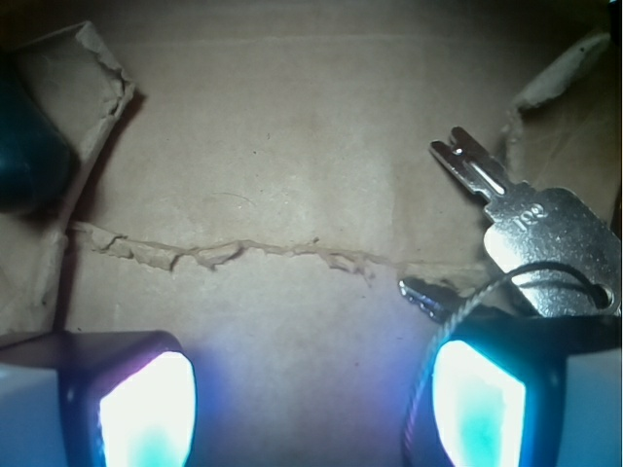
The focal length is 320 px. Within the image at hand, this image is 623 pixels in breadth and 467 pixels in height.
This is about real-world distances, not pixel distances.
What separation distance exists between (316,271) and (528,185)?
0.174 ft

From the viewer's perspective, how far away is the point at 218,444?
0.213ft

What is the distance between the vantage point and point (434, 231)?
0.075m

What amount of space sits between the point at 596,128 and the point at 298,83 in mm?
79

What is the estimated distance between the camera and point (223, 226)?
7.7 cm

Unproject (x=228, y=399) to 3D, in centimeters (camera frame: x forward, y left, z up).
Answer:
(6.7, 1.4, -3.4)

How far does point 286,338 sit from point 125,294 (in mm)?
38

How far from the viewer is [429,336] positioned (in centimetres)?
6.9

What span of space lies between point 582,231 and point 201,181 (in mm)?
89

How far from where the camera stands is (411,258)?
0.074 m

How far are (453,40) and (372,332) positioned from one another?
8.2 centimetres

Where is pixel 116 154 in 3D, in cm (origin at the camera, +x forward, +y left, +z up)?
(8.2, 4.7, 2.2)

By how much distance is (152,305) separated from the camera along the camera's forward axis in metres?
0.072

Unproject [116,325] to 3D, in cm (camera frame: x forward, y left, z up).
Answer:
(7.1, 4.1, -2.0)

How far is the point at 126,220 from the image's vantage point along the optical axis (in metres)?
0.077

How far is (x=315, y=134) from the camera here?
8.2 centimetres

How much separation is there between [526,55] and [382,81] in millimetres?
43

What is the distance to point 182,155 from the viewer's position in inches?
3.21
